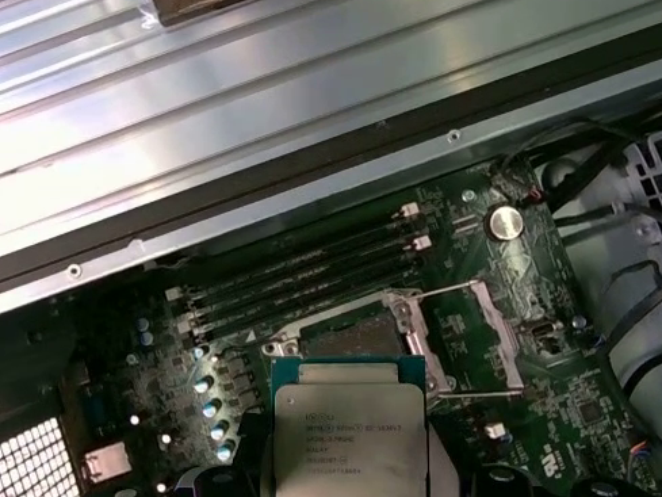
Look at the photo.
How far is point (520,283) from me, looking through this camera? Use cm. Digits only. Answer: 33.0
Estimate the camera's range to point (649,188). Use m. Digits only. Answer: 0.333
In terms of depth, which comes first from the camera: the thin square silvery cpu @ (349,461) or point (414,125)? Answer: thin square silvery cpu @ (349,461)
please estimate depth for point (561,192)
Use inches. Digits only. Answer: 13.5
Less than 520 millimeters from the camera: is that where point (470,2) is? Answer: Yes.
